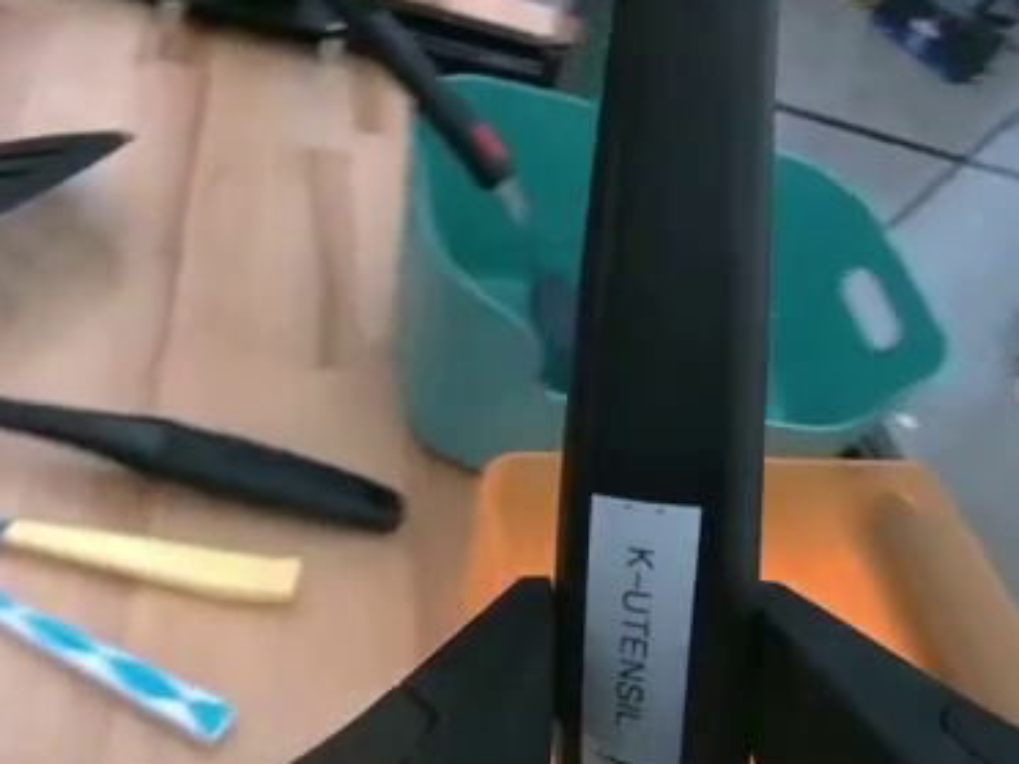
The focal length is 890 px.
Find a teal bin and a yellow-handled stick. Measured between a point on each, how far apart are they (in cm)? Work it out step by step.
Teal bin: pixel (853, 327), depth ~ 51.7 cm
Yellow-handled stick: pixel (220, 573), depth ~ 35.5 cm
Gap across the image ~ 32.7 cm
Depth gap = 51.7 - 35.5 = 16.2 cm
Straight-line distance = sqrt(gap across the image**2 + depth gap**2) = sqrt(32.7**2 + 16.2**2) = 36.5 cm
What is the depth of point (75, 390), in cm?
39.6
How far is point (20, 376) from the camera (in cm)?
39.1
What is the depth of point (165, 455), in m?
0.366
